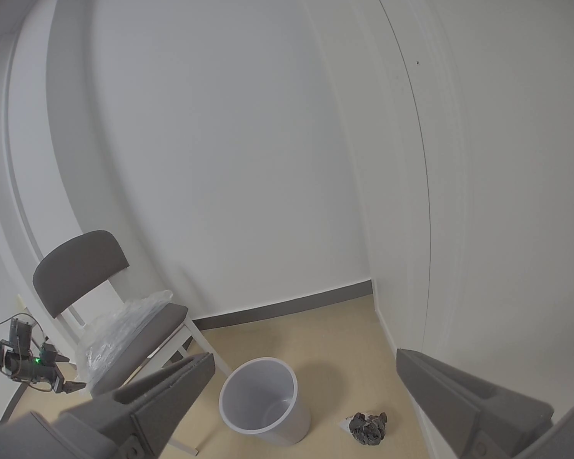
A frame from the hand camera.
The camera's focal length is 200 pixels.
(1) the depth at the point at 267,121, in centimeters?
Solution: 73
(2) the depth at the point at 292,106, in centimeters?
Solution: 70
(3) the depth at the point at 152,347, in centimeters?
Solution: 42
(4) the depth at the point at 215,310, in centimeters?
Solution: 104
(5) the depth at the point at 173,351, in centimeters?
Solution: 49
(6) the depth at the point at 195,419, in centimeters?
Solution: 55
